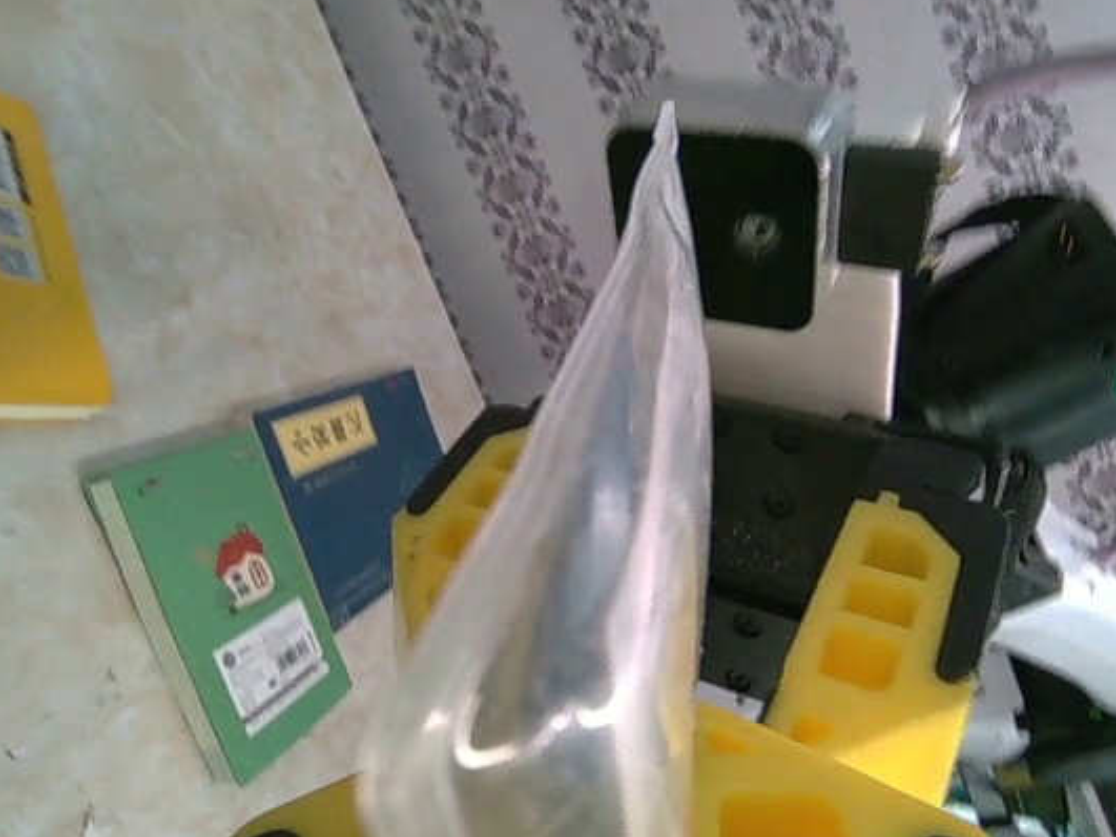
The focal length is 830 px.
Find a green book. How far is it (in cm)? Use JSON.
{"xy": [207, 552], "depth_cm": 37.1}
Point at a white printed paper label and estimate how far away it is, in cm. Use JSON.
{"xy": [272, 663], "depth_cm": 39.2}
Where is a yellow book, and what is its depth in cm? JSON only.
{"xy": [24, 358], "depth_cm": 31.6}
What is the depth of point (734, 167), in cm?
14.7
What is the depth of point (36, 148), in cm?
35.3
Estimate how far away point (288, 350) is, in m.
0.495
